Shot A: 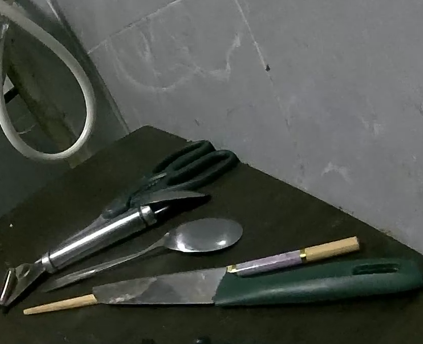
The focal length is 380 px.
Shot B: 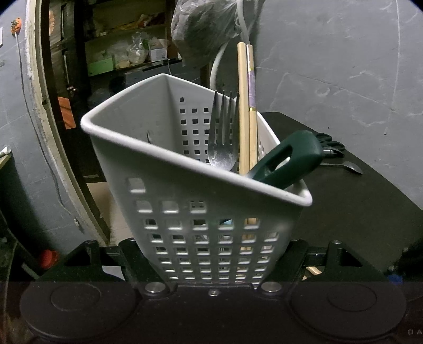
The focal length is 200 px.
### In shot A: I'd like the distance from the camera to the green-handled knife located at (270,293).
16.8 cm

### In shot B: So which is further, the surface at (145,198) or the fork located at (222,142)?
The fork located at (222,142)

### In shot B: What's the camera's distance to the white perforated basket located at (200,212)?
7.2 cm

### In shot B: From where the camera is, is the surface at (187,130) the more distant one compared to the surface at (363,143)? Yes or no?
No

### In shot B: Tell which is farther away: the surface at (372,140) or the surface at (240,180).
The surface at (372,140)

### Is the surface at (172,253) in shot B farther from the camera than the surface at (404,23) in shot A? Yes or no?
No

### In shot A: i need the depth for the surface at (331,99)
17.1 cm

